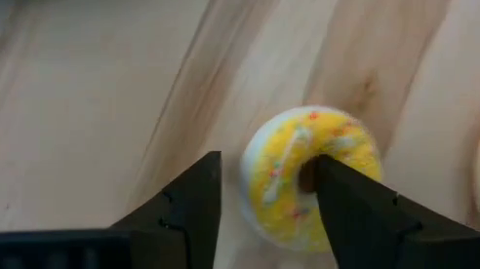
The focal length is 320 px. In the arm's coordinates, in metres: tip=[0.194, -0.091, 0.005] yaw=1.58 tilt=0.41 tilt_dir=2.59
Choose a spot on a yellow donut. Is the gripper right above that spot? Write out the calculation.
Yellow donut: pixel (312, 176)
Where the gripper would land: (273, 168)
Error right in the image ≈ 0.012 m
Error up in the image ≈ -0.002 m
Image right, in the arm's axes = (cos(yaw), sin(yaw)) = (cos(1.58), sin(1.58)) = (-0.009, 1.000)
Image up, in the arm's axes = (-sin(yaw), cos(yaw)) = (-1.000, -0.009)
Move = error right × image right + error up × image up = 0.012 × (-0.009, 1.000) + (-0.002) × (-1.000, -0.009) = (0.002, 0.012) m
Target = tip + move = (0.194, -0.091) + (0.002, 0.012) = (0.196, -0.079) m
Distance to move = √(0.002² + 0.012²) = 0.012 m
Lined up (within 0.02 m)? 0.012 < 0.02, so yes
